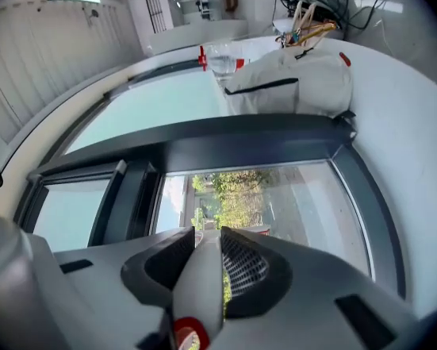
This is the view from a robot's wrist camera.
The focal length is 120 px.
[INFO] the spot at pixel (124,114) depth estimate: 0.664m
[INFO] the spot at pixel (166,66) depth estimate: 1.748m
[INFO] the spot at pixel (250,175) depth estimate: 0.365m
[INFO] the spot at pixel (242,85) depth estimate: 0.284m
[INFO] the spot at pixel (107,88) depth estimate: 1.282m
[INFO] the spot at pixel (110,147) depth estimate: 0.250m
